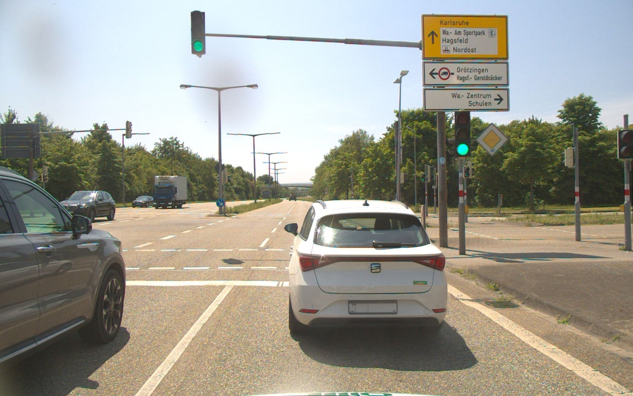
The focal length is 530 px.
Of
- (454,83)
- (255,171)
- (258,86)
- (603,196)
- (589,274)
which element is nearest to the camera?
(589,274)

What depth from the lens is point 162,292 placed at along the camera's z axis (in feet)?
27.5

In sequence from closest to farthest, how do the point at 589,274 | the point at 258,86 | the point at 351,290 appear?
the point at 351,290, the point at 589,274, the point at 258,86

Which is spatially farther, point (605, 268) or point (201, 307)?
point (605, 268)

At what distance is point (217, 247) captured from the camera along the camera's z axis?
51.3 ft

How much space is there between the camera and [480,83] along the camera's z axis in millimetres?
15562

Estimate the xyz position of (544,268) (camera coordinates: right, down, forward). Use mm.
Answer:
(4184, 1325, 9992)

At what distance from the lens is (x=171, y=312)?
688 centimetres

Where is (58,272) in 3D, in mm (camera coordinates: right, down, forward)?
(-2095, 590, 4236)

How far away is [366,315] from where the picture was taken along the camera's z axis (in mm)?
5069

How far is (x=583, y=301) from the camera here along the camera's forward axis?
6994 millimetres

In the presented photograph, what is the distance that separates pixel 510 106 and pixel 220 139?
26.5 m

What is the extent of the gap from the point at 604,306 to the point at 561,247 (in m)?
9.20

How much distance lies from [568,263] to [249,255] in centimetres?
734

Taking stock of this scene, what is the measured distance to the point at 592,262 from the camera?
36.4 ft

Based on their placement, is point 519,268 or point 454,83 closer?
point 519,268

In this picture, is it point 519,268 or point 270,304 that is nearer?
point 270,304

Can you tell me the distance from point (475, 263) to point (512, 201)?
158 feet

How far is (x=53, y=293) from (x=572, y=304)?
19.7ft

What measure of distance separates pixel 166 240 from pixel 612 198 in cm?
5008

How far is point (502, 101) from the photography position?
15641 millimetres

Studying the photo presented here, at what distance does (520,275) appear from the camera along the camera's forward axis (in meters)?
9.36

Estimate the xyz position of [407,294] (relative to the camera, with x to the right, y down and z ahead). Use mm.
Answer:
(803, 893, 4991)
